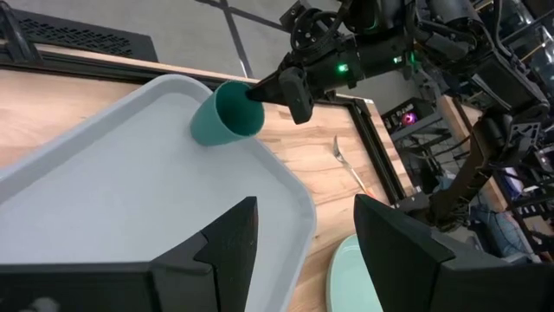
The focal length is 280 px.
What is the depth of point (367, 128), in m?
0.836
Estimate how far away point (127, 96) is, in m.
0.377
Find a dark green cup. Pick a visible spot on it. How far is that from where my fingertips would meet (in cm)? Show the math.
Where the fingertips would meet: pixel (305, 208), depth ≈ 11.0 cm
Dark green cup: pixel (218, 130), depth ≈ 38.0 cm
Forward = object depth - fingertip depth = 38.0 - 11.0 = 27.0 cm
Right of the fingertips ≈ -9.3 cm
Down from the fingertips ≈ -5.8 cm
Distance = √(forward² + right² + down²) = √(27.0² + (-9.3)² + (-5.8)²) = 29.1 cm
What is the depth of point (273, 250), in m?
0.449
